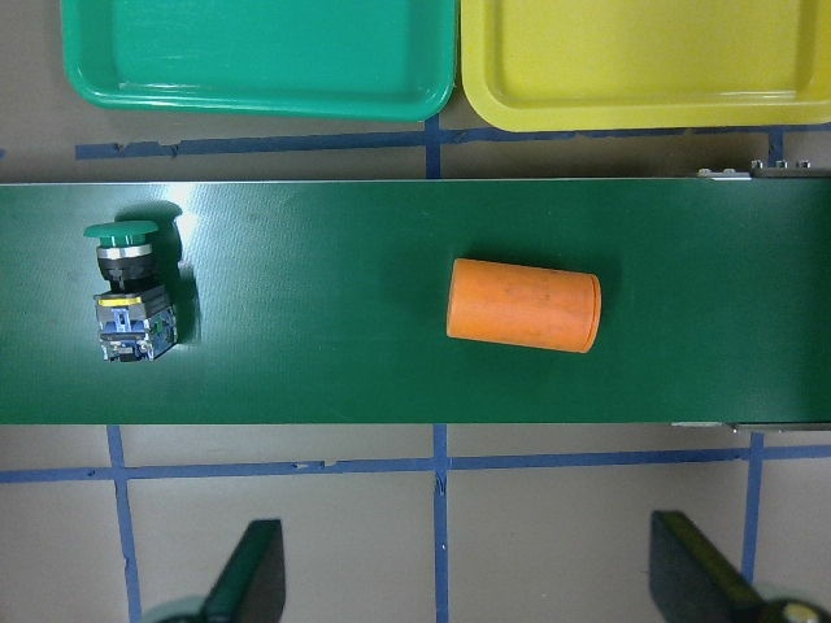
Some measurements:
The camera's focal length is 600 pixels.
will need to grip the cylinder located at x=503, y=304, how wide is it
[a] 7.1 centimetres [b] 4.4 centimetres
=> [b]
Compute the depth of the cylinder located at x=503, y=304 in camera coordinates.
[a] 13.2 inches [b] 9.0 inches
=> [a]
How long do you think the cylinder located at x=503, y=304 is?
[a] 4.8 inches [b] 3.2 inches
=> [b]
